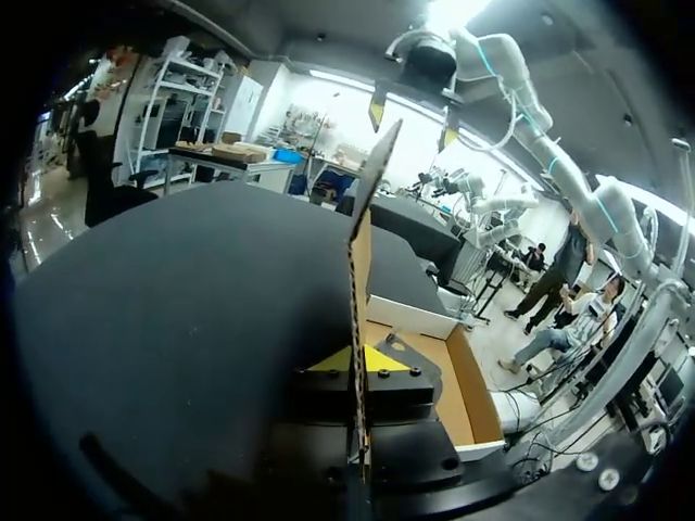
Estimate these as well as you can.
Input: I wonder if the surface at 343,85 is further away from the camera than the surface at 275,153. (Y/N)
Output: Y
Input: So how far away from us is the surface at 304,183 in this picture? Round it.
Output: 3.9 metres
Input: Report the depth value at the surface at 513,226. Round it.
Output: 1.5 metres
